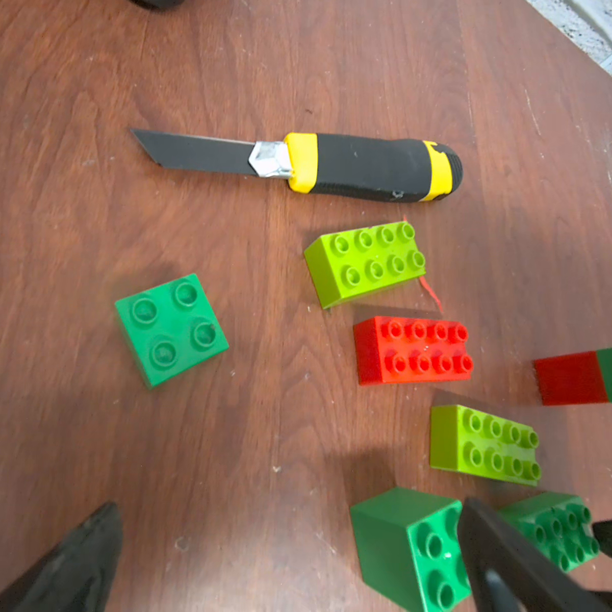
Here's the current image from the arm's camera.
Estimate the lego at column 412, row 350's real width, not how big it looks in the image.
0.031m
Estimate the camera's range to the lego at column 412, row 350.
0.178m
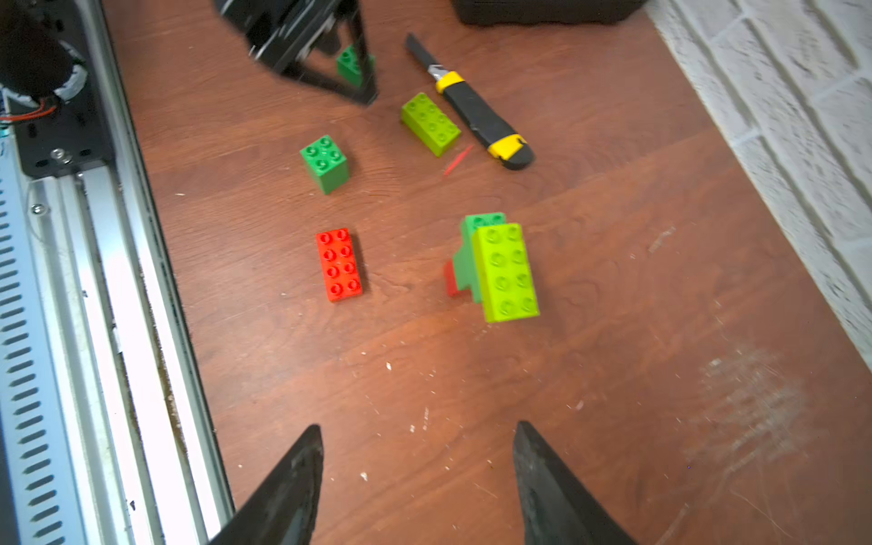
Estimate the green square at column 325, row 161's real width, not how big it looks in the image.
0.035m
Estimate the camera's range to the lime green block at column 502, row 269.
0.213m
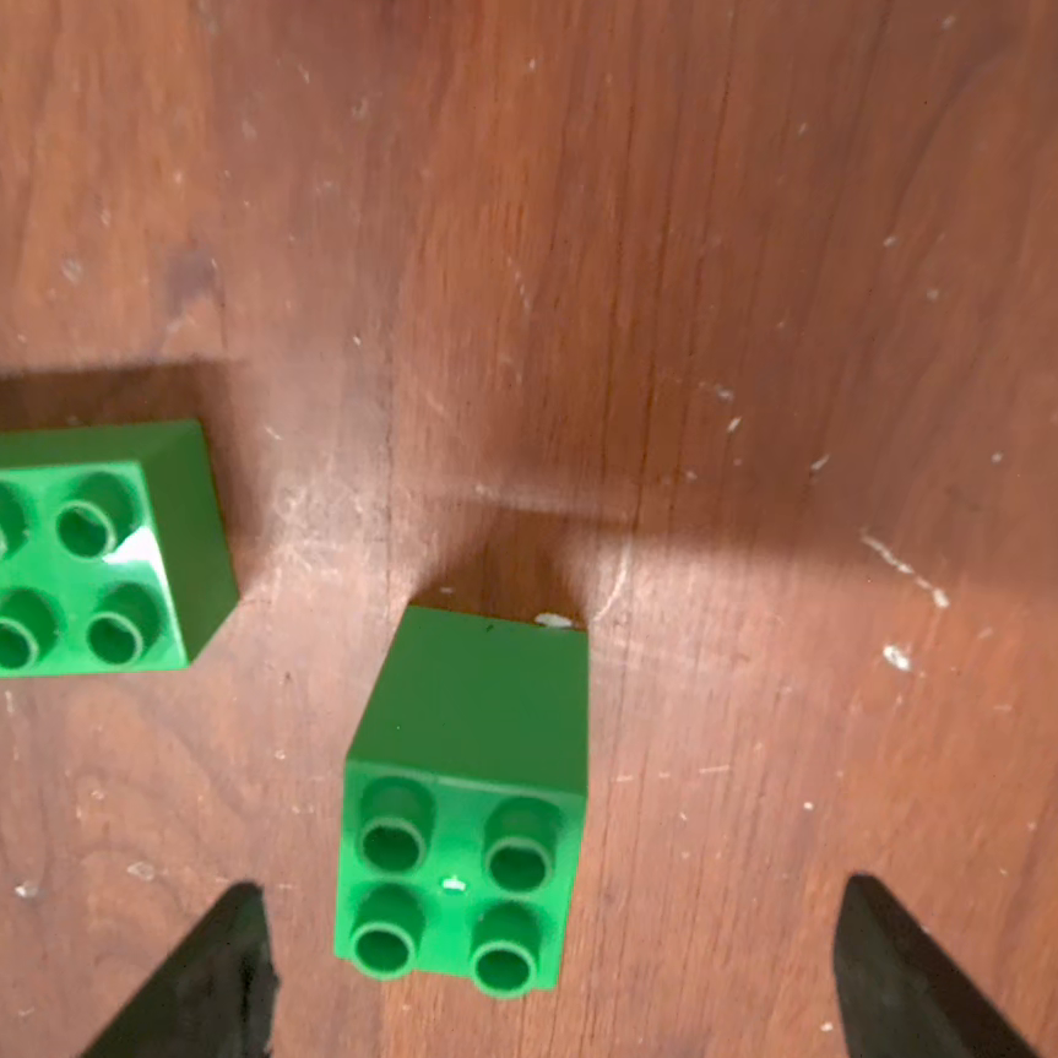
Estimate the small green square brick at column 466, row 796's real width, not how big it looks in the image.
0.031m
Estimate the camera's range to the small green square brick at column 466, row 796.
0.106m
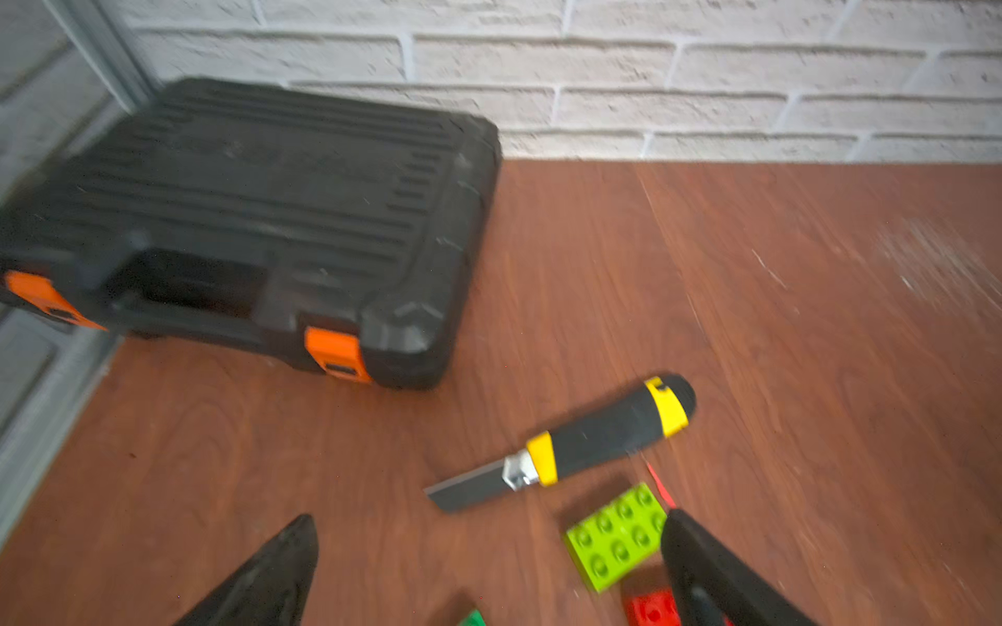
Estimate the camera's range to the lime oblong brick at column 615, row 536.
0.220m
